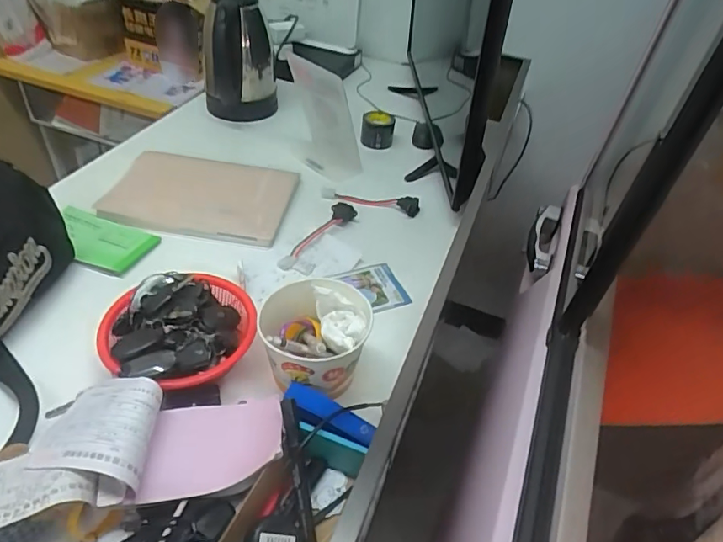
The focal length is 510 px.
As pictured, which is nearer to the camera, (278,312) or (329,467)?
(329,467)

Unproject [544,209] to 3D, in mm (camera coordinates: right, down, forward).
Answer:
(322, -108, 908)

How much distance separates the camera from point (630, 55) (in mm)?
1270

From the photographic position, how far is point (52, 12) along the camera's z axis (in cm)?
142.4

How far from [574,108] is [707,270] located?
55.2 centimetres

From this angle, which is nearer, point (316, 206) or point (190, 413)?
point (190, 413)

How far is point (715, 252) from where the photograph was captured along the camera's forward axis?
1.045m

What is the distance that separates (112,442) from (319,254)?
0.419 m

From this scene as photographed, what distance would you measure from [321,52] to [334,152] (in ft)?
1.839

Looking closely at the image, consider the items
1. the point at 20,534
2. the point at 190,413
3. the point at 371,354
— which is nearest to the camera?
the point at 20,534

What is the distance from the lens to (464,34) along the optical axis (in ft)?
4.752

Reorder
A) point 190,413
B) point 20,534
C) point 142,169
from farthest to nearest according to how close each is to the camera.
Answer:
point 142,169 → point 190,413 → point 20,534

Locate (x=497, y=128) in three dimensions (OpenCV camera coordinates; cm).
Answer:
(26.5, -28.0, 100.9)

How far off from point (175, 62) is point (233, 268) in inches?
33.45

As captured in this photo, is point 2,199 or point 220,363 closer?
point 220,363

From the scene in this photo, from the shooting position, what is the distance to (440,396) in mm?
1783

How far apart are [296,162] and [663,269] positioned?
0.812 metres

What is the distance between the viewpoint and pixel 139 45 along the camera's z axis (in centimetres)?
148.4

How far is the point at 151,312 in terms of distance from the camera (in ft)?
1.985

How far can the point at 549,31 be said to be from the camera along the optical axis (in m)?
1.091

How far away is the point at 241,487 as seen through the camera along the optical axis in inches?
19.32

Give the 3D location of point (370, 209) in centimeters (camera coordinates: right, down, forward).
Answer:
(1.6, -10.8, 89.5)

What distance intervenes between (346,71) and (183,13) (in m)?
0.468
